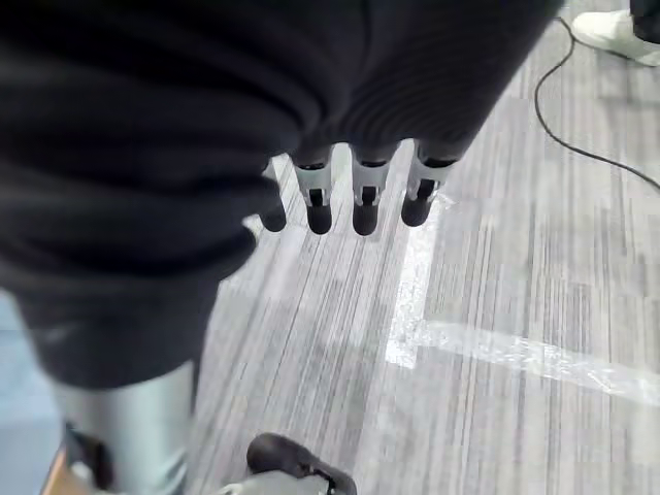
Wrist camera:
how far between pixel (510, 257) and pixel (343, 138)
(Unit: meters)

0.62 meters

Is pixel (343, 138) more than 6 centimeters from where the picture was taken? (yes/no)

yes

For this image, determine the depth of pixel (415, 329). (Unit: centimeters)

57 centimeters

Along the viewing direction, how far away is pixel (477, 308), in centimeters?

57 centimeters

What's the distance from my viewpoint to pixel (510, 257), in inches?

24 inches

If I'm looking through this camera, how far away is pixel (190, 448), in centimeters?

53 centimeters

